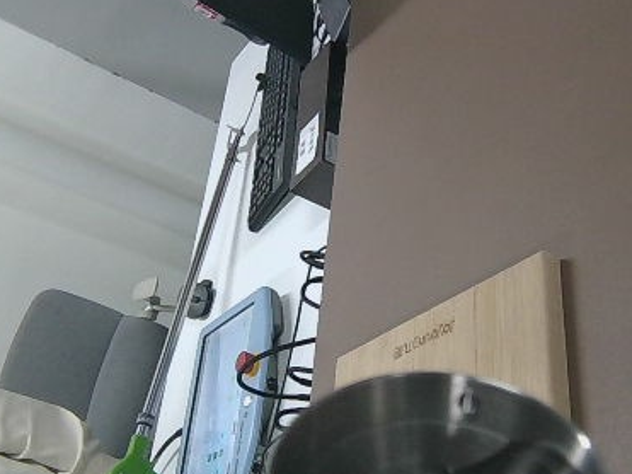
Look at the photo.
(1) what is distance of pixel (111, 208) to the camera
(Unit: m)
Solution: Roughly 2.758 m.
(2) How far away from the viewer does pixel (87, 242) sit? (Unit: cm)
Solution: Approximately 283.4 cm.
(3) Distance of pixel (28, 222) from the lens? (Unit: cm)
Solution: 274.0 cm, roughly.
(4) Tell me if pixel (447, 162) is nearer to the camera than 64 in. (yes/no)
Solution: Yes.
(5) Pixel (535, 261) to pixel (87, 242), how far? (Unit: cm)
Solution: 251.4 cm or so.
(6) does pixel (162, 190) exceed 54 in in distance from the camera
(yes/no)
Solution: Yes.
